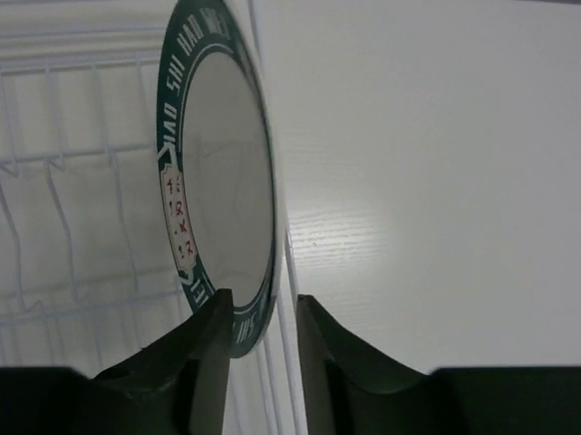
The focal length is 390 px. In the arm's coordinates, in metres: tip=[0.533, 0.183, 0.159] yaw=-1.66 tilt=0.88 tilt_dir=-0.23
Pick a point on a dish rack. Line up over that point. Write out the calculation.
Dish rack: at (60, 274)
Where the gripper would land: (229, 274)
Error right in the image ~ -0.126 m
Error up in the image ~ 0.002 m
Image right, in the arm's axes = (cos(yaw), sin(yaw)) = (cos(-1.66), sin(-1.66)) = (-0.089, -0.996)
Image up, in the arm's axes = (-sin(yaw), cos(yaw)) = (0.996, -0.089)
Move = error right * image right + error up * image up = -0.126 * (-0.089, -0.996) + 0.002 * (0.996, -0.089) = (0.013, 0.125) m
New position = tip + move = (0.533, 0.183) + (0.013, 0.125) = (0.546, 0.308) m
Distance to move = sqrt(0.013**2 + 0.125**2) = 0.126 m
Already lined up (within 0.02 m)? 0.126 >= 0.02, so no
